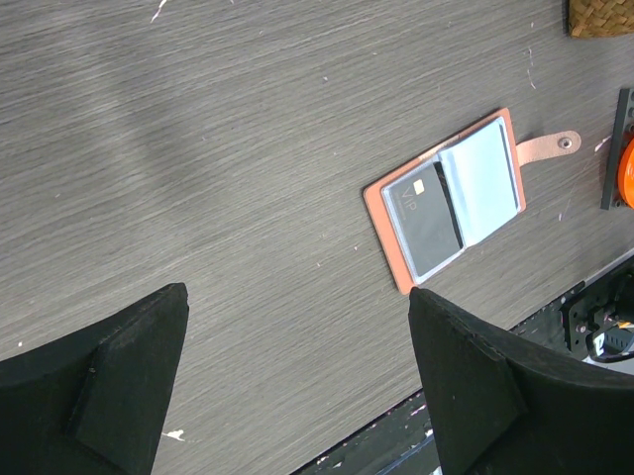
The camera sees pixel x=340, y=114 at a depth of 31.4 centimetres.
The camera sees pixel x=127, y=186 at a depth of 26.1 centimetres.
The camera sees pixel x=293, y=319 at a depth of 33.9 centimetres.
